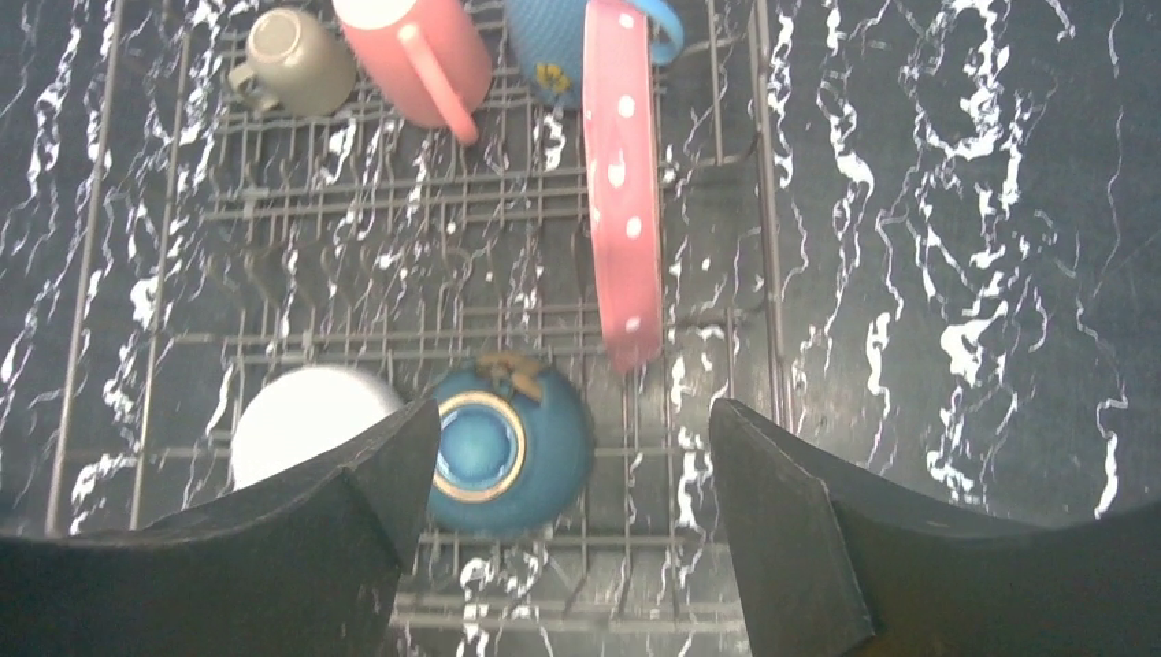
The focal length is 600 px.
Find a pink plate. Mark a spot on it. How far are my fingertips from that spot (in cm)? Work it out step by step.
Where the fingertips would meet: at (574, 410), depth ≈ 14.9 cm
Pink plate: at (618, 74), depth ≈ 23.6 cm
Ahead = object depth − fingertip depth = 23.6 − 14.9 = 8.7 cm
Right of the fingertips ≈ 1.7 cm
Down from the fingertips ≈ -12.3 cm
Distance = √(ahead² + right² + down²) = √(8.7² + 1.7² + (-12.3)²) = 15.2 cm
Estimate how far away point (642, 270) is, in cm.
24.8
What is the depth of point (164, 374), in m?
0.460
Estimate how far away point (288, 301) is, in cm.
45.3
